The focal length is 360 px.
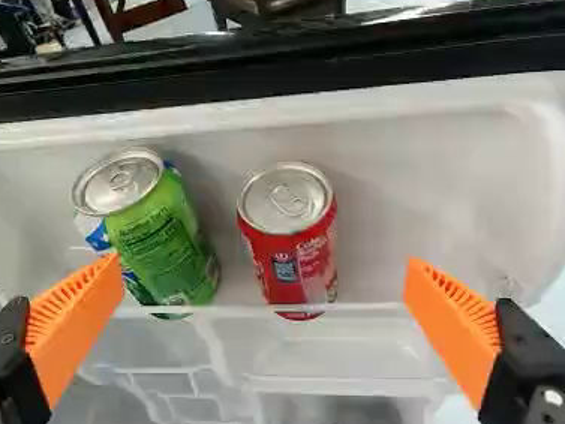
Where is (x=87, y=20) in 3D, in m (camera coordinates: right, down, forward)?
(-1.243, -1.223, 2.136)

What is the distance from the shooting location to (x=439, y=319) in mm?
157

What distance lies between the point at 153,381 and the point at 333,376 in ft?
0.636

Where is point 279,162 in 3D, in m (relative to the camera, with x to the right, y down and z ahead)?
(-0.002, -0.031, 0.220)

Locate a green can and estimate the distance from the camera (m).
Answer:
[165,247], 0.209 m

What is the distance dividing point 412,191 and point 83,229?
0.664 ft

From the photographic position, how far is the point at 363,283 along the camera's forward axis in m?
0.282

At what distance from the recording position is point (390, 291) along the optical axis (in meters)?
0.283

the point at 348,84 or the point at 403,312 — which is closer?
the point at 348,84

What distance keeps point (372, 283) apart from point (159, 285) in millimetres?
156

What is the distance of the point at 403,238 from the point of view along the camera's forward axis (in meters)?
0.272

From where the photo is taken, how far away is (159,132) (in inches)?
7.97

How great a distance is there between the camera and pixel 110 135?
0.206 metres

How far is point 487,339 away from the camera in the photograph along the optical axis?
12.9 cm

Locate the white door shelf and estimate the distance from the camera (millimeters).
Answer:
[433,162], 221 millimeters

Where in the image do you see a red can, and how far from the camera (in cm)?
[291,241], 18.9 cm

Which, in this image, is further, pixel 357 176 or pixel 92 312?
pixel 357 176

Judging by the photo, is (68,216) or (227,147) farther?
(68,216)

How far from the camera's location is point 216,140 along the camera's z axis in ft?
0.702
